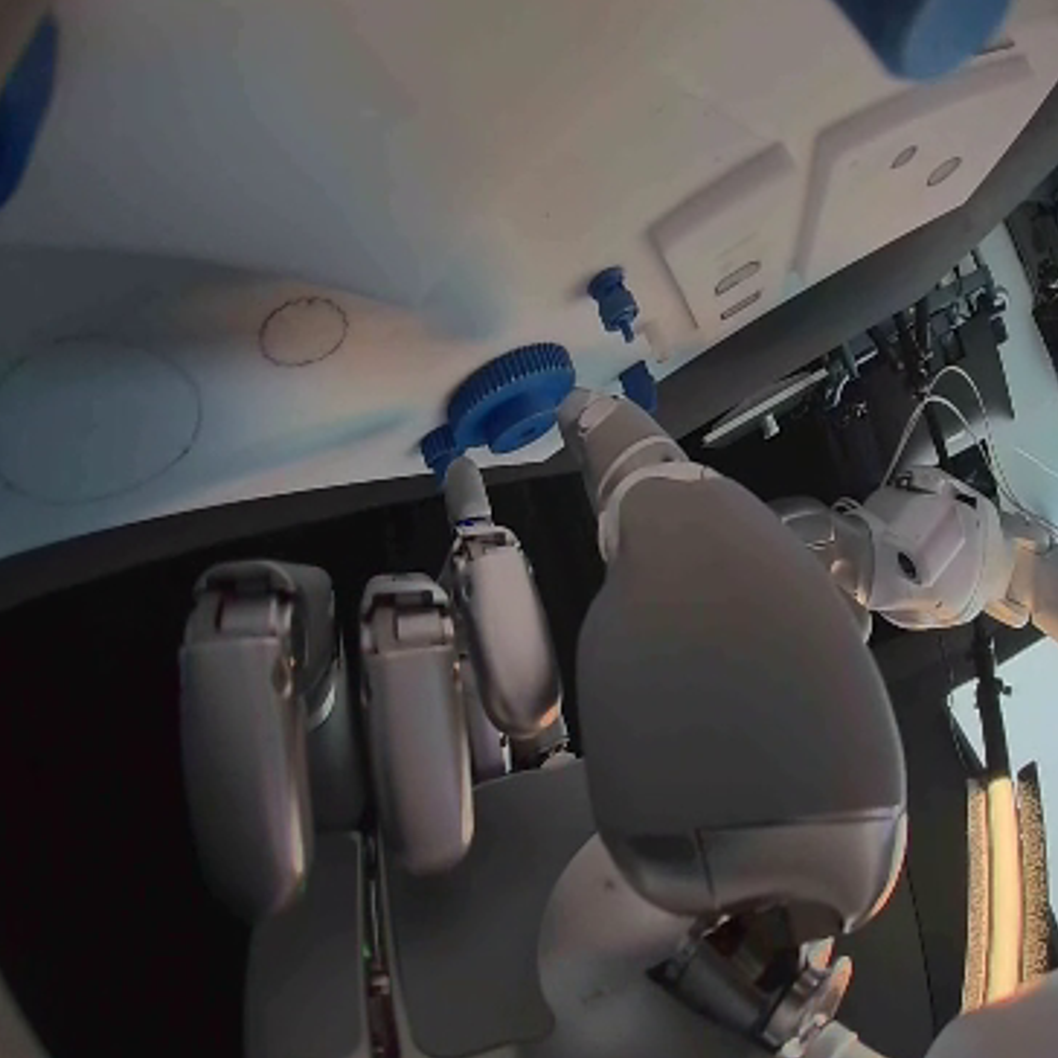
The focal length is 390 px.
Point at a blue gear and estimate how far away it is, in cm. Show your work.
Location: (507, 405)
Endpoints: (450, 432), (573, 371)
Size in pixels = sqrt((573 - 450)**2 + (432 - 371)**2) = 137 px
Actual size ~ 5.7 cm
Distance from the camera = focal length * actual size / size in pixels = 390 * 5.7 / 137 = 16.2 cm
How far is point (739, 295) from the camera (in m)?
0.178
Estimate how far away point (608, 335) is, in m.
0.179
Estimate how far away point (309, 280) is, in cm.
6.8
